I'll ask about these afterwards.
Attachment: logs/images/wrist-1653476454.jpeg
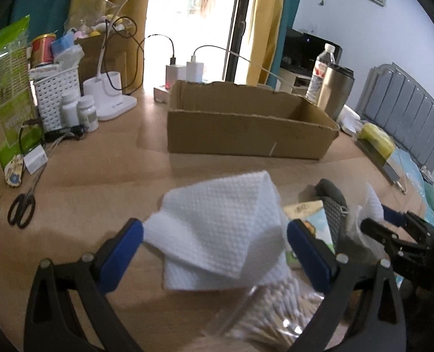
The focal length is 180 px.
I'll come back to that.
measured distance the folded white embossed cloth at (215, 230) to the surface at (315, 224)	9.3 cm
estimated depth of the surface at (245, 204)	12.4 cm
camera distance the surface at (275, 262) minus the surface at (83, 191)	-5.8 cm
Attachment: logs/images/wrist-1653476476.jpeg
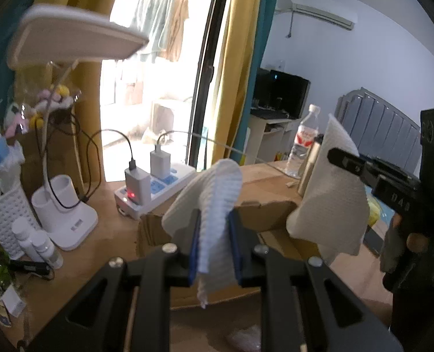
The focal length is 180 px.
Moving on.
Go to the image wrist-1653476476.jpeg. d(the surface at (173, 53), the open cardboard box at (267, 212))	152.3 cm
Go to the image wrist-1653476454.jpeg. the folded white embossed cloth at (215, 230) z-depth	12.4 cm
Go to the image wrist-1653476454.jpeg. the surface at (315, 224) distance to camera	14.0 cm
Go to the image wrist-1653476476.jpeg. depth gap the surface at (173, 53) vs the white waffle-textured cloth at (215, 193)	109.5 cm
